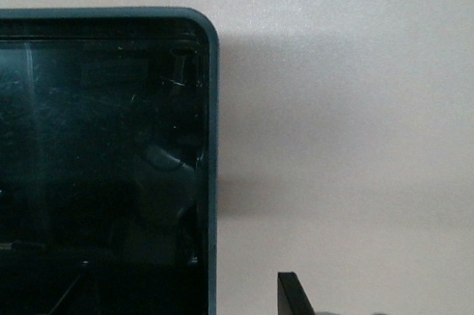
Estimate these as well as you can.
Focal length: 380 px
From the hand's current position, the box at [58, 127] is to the left.
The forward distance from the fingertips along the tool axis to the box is 87 mm.
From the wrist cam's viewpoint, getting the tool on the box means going up.
